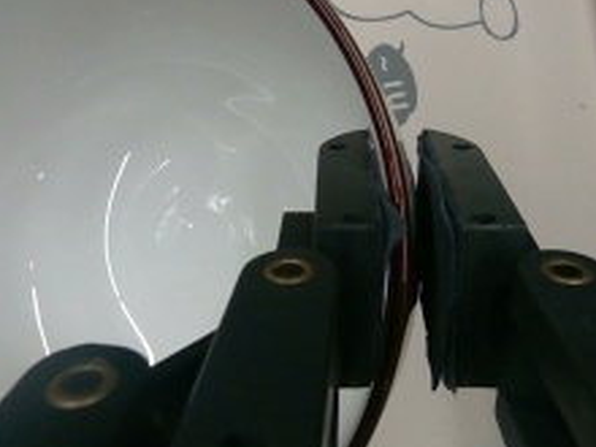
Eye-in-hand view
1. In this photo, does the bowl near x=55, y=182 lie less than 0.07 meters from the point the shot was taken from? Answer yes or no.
No.
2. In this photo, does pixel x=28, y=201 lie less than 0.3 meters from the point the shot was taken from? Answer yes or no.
Yes.
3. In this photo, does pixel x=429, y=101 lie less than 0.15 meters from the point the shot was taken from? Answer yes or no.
No.
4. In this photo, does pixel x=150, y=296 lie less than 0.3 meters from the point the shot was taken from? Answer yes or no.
Yes.
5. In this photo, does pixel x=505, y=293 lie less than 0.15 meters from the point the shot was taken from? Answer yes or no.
Yes.
